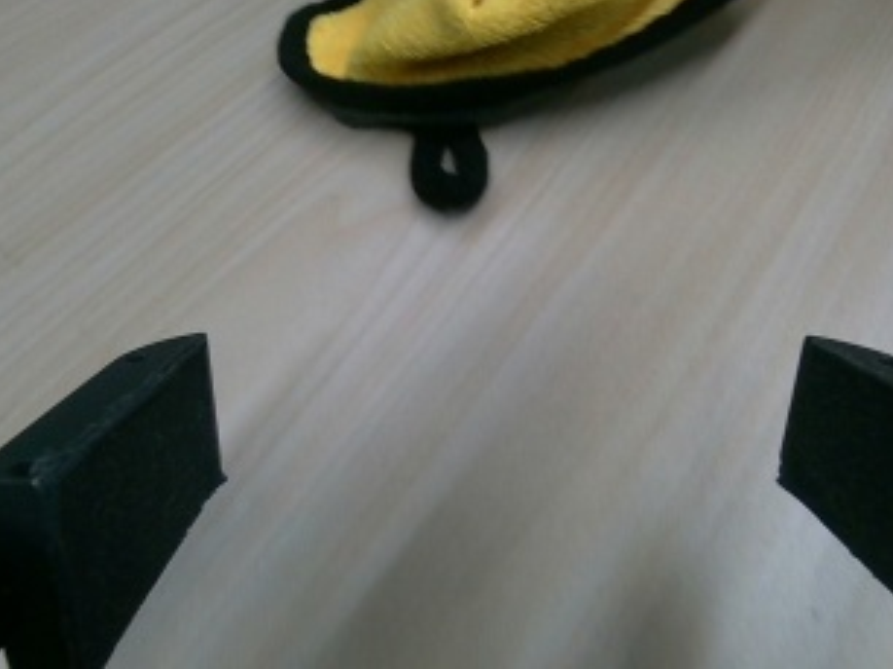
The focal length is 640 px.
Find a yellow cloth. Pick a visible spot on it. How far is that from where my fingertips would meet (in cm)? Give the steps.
Where the fingertips would meet: at (497, 360), depth ≈ 11.4 cm
Yellow cloth: at (445, 24), depth ≈ 17.9 cm
Ahead = object depth - fingertip depth = 17.9 - 11.4 = 6.5 cm
Right of the fingertips ≈ -0.9 cm
Down from the fingertips ≈ -9.1 cm
Distance = √(ahead² + right² + down²) = √(6.5² + (-0.9)² + (-9.1)²) = 11.2 cm
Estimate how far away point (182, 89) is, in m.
0.22
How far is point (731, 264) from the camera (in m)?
0.16
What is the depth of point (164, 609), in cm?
12.7
